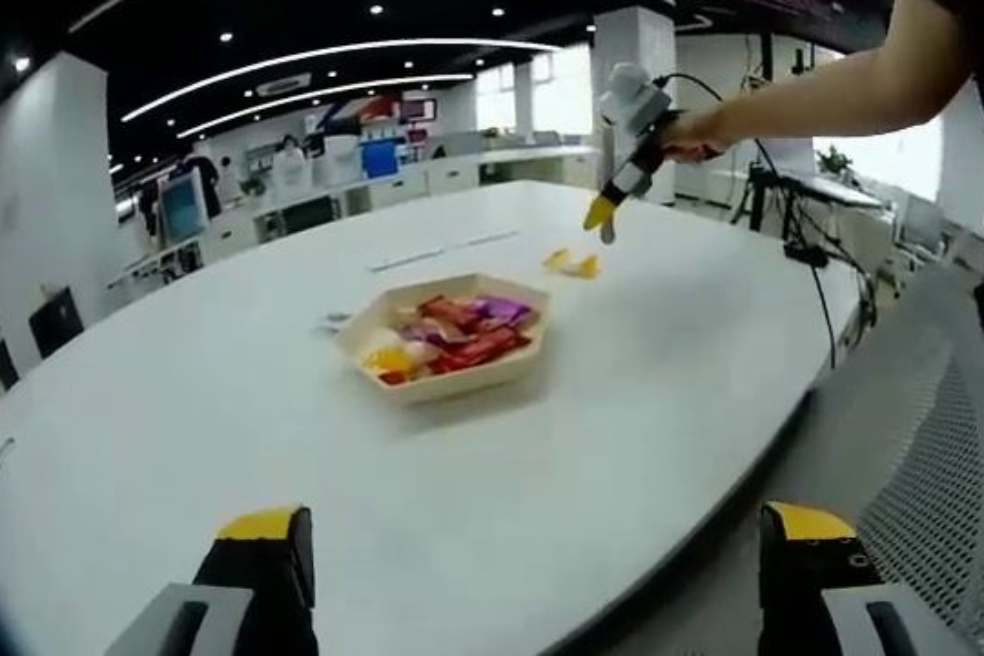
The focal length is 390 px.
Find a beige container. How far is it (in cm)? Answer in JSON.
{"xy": [358, 338], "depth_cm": 35.7}
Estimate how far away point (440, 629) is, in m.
0.147
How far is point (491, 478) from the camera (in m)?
0.235
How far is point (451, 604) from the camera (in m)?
0.160
